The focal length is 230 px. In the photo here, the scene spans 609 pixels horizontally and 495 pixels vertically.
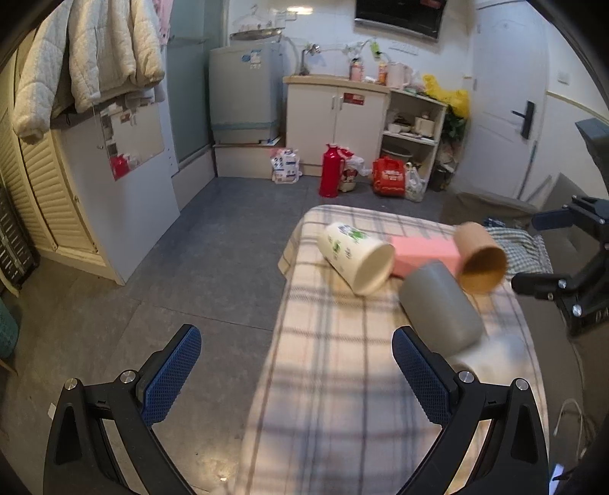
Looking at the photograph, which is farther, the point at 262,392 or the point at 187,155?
the point at 187,155

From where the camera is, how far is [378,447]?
0.150 m

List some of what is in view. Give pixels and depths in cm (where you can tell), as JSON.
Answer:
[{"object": "brown paper cup", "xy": [482, 263], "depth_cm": 30.4}, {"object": "blurred white cup", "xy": [491, 354]}, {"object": "grey cup", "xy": [440, 305], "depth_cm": 19.2}, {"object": "pink cup", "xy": [423, 253], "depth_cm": 26.5}, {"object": "red thermos", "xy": [329, 171], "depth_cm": 141.7}, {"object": "washing machine", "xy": [246, 99], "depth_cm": 132.3}]

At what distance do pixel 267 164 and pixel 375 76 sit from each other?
1188mm

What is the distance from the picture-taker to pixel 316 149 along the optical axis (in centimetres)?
162.1

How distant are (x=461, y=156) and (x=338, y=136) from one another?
3.738 feet

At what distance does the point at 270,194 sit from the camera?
154.3 cm

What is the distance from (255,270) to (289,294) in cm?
75.8

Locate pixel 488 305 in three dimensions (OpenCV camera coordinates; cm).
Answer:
(29.7, 6.9, 26.5)

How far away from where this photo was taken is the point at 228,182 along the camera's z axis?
167.9 cm

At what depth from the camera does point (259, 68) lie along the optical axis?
1152 millimetres

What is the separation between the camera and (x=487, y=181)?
1.183 metres

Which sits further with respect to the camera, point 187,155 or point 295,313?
point 187,155

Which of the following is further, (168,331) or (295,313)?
(168,331)

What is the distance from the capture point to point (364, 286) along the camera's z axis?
0.279 metres

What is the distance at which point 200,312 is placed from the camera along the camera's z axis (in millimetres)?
835

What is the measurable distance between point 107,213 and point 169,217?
1.600ft

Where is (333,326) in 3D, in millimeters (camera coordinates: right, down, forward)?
(41, 72, 249)
